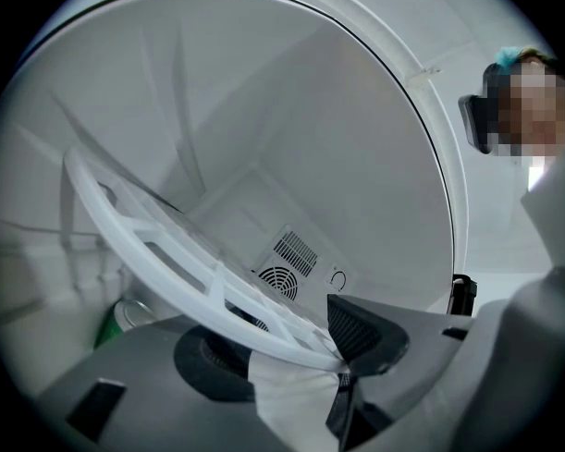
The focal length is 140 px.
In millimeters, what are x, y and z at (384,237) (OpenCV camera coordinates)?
(134, 15, 158)

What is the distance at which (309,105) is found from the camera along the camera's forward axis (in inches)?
3.75

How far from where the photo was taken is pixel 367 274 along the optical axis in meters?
0.256

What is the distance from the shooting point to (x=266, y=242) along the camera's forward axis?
0.723 ft

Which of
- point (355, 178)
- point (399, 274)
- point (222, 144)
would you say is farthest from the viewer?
point (399, 274)

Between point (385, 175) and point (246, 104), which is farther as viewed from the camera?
point (385, 175)

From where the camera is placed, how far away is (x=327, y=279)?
0.266 metres

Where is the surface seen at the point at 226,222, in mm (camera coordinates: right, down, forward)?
(-83, -5, 198)

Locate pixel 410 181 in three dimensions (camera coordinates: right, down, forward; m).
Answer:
(0.111, -0.039, 0.092)

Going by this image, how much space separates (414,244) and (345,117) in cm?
16.3

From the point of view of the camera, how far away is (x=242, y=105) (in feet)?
0.246

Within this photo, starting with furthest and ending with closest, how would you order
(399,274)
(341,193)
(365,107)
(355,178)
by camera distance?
(399,274)
(341,193)
(355,178)
(365,107)

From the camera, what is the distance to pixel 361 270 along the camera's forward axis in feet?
0.865

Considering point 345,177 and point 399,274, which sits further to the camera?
point 399,274

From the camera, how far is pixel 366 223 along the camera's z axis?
0.163 meters

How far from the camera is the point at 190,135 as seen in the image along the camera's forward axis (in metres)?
0.065

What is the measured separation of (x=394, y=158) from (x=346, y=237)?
14.7 centimetres

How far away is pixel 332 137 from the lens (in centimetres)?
10.8

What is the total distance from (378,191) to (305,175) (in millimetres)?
88

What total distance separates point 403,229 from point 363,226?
0.051 meters

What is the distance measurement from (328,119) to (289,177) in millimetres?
101

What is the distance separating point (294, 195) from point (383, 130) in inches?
6.03

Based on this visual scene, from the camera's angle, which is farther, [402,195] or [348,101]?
[402,195]
